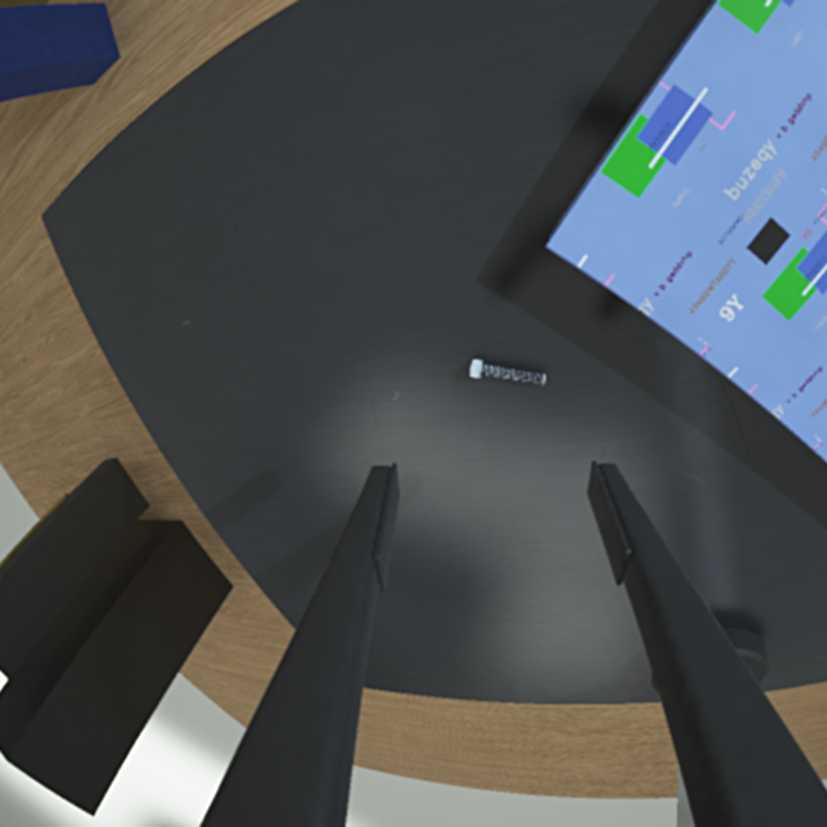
Lateral offset direction of the surface at (444, 95) relative to the TCP: left or right?
[A] right
[B] left
-> [B]
Measured only along the gripper's pointing direction, how far away from the fingertips is the bolt at (503, 372)?
[A] 20cm
[B] 12cm
[C] 32cm
[D] 8cm
-> [D]
To center the gripper on the surface at (800, 330), go left or right?
[A] left
[B] right
-> [B]
In camera terms, does the TCP go up or down to point at the surface at (444, 95)?
[A] down
[B] up
-> [B]
Along the approach vector, what's the offset from the TCP to the surface at (444, 95)?
[A] 22cm
[B] 37cm
[C] 13cm
[D] 8cm
-> [D]
I'm teleoperating. How do I nudge the gripper in its own frame to get to the surface at (809, 470)?
[A] 17cm to the left, then 4cm down, then 4cm forward
[B] 17cm to the right, then 4cm down, then 4cm forward
[C] 17cm to the left, then 4cm up, then 4cm forward
[D] 17cm to the right, then 4cm up, then 4cm forward
-> [B]
How far must the jaws travel forward to reach the level of the surface at (800, 330)?
[A] 2cm
[B] 1cm
-> [A]
Operator here: in the gripper camera, should I jog up or down to aim at the surface at (800, 330)?
[A] down
[B] up
-> [B]
